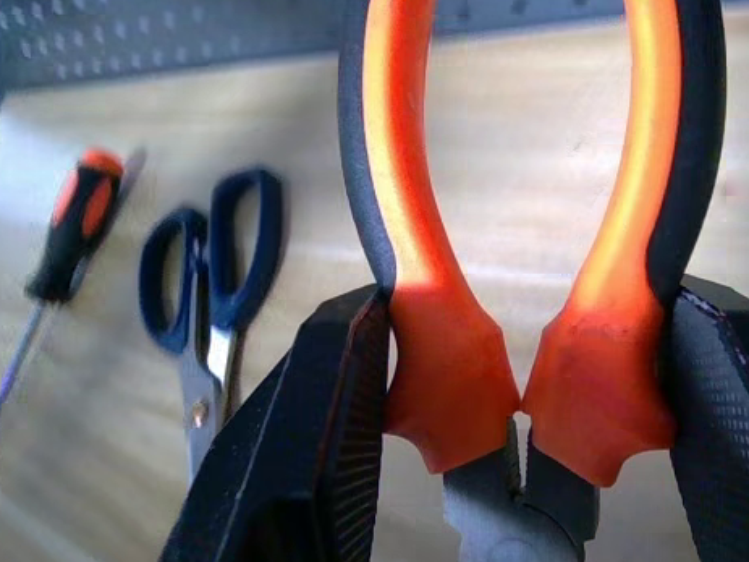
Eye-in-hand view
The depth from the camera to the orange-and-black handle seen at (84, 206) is 34.5 centimeters.
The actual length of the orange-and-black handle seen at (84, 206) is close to 8.8 centimeters.
